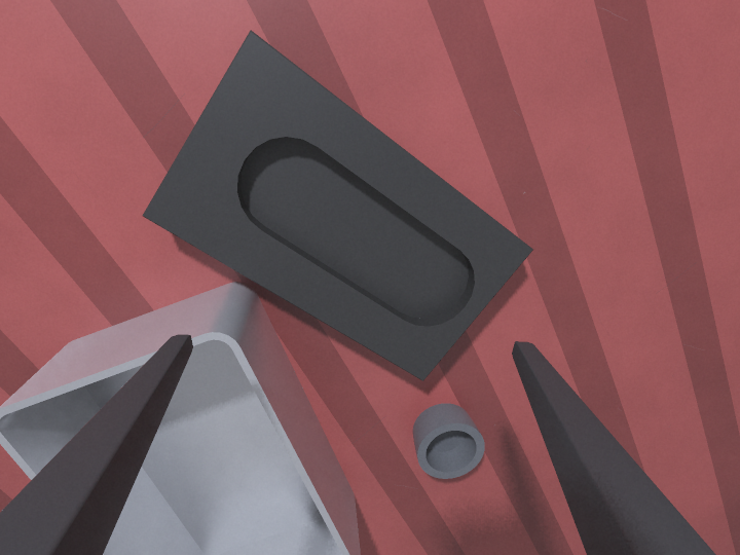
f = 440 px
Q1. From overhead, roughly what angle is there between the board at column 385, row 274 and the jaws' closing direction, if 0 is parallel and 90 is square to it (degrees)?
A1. 34°

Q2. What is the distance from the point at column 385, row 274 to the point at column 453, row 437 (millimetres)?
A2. 97 mm

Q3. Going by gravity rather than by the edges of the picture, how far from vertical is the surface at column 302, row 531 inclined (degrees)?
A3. 0°

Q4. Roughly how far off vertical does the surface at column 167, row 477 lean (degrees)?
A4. 90°

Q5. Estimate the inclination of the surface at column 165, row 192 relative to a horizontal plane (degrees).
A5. 0°

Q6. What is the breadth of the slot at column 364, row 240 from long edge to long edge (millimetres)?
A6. 35 mm

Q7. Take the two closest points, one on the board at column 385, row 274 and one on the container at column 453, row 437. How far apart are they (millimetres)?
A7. 27 mm

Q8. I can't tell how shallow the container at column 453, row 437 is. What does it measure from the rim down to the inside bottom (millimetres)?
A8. 13 mm

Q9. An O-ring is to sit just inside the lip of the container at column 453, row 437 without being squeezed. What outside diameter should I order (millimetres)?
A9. 24 mm

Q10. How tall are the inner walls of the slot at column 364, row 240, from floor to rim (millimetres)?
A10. 8 mm

